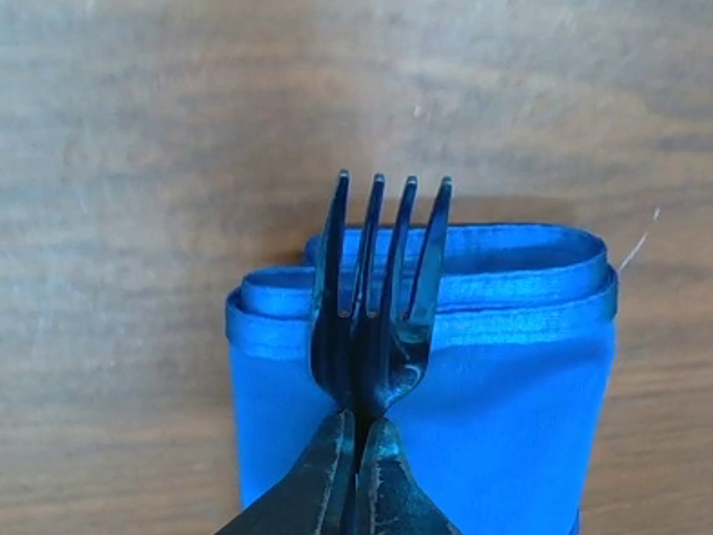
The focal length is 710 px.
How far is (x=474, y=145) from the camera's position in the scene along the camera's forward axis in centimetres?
16.4

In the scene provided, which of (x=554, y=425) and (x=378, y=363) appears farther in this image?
(x=554, y=425)

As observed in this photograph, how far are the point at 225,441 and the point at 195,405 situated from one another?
0.01 metres

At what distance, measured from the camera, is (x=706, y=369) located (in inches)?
7.50

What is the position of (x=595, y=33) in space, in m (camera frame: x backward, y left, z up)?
(-0.160, -0.054, 0.053)

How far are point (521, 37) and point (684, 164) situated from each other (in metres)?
0.05

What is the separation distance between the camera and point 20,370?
168mm

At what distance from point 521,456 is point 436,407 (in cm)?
2.7

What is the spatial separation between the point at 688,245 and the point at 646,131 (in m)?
0.03

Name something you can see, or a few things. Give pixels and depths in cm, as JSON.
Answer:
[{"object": "bench", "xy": [82, 60], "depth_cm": 15.0}, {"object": "dark blue plastic fork", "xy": [385, 267], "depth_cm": 14.9}, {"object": "case", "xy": [516, 405], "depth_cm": 16.7}]

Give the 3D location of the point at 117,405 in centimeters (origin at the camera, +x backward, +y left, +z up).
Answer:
(-17.4, 5.8, -3.4)

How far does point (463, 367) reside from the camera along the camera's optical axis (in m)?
0.16

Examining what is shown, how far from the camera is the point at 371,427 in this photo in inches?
5.34

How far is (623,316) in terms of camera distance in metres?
0.18

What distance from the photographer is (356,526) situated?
8.9 centimetres

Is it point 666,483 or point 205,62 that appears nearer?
point 205,62

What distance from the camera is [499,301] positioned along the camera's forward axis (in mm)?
157

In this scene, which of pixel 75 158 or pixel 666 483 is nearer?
pixel 75 158
